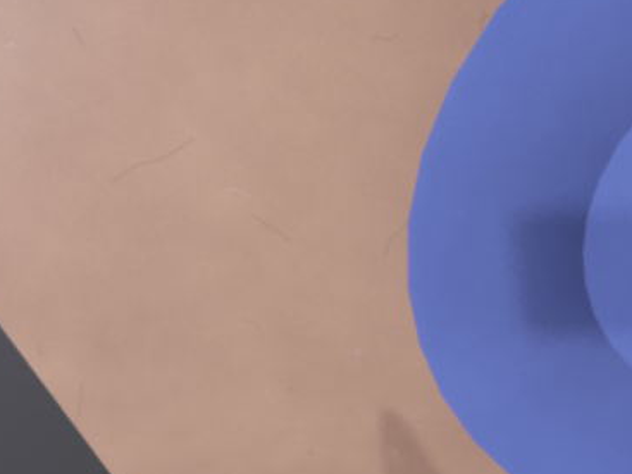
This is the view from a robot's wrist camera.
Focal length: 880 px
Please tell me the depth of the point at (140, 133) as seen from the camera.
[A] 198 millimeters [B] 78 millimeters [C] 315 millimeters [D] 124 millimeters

A

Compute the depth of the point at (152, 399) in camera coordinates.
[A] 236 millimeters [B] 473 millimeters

A

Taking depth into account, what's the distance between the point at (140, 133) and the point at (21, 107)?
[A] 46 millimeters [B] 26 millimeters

B

